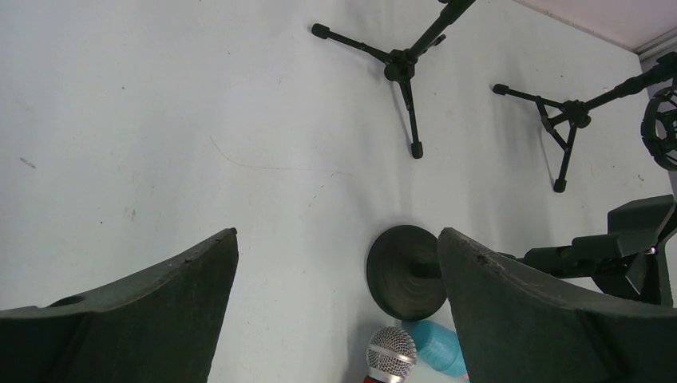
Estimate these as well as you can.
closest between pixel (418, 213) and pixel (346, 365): Pixel (346, 365)
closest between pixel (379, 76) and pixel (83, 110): Pixel (83, 110)
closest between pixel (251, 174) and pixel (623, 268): Pixel (623, 268)
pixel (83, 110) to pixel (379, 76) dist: 33.8 cm
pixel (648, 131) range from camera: 39.2 cm
